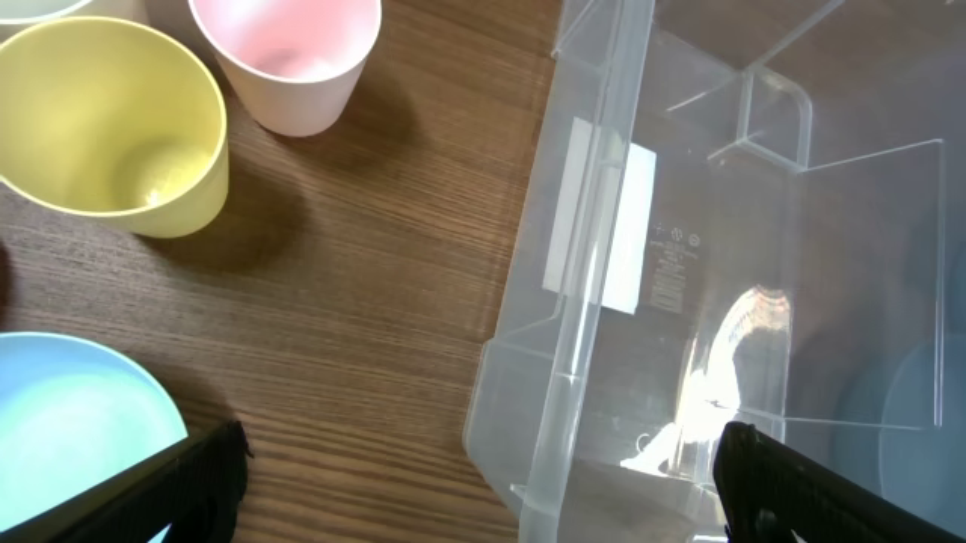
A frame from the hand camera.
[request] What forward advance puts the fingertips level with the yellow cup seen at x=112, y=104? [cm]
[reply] 15.5 centimetres from the fingertips.
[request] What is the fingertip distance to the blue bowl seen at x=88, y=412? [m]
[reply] 0.227 metres in a straight line.
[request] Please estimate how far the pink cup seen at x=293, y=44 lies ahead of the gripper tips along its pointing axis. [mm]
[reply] Looks like 234 millimetres.
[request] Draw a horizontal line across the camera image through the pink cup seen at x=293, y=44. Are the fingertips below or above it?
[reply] In the camera image, the fingertips are below the pink cup seen at x=293, y=44.
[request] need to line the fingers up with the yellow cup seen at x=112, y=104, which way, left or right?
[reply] From what I can see, left.
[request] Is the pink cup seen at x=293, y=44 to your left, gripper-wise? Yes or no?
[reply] Yes
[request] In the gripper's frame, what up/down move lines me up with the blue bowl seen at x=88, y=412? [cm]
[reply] It's 8.6 centimetres down in the gripper's frame.
